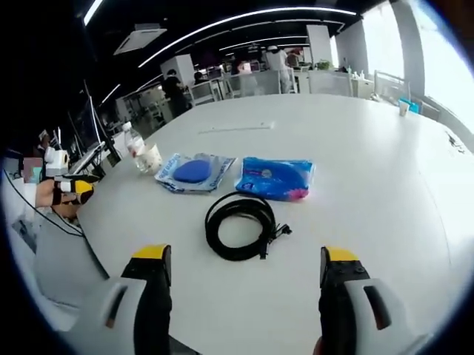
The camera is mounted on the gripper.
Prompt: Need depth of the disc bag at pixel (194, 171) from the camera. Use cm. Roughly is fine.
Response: Around 36 cm.

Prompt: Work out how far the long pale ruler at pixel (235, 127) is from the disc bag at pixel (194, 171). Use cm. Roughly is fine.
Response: Around 28 cm.

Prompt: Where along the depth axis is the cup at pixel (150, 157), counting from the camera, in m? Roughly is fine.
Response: I'd estimate 0.38 m.

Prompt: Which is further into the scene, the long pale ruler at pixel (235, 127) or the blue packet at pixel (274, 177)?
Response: The long pale ruler is further away.

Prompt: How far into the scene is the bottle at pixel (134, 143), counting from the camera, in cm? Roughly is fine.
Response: I'd say 38 cm.

